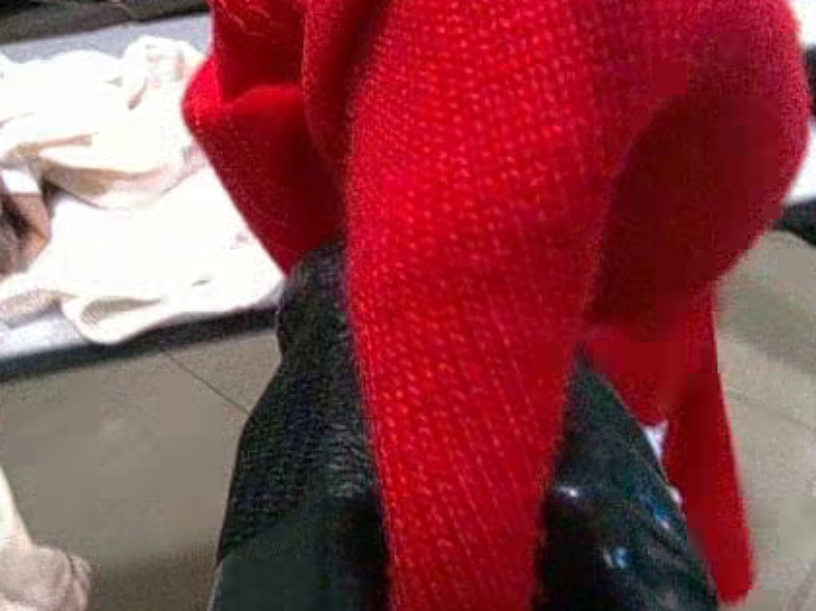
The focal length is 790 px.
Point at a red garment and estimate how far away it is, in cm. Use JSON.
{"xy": [507, 62], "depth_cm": 5.4}
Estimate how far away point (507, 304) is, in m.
0.054
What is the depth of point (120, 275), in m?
0.418
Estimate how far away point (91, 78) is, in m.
0.548
